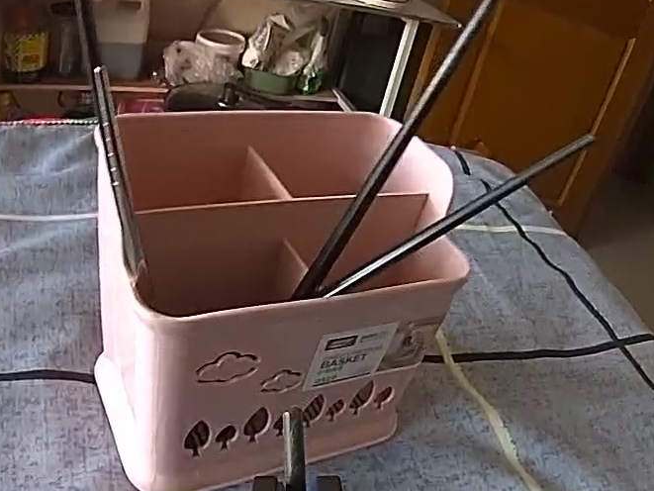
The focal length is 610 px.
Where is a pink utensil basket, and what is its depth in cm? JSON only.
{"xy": [200, 369], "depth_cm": 22.2}
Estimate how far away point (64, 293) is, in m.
0.34
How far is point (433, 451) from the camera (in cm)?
31.5
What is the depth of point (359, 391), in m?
0.29
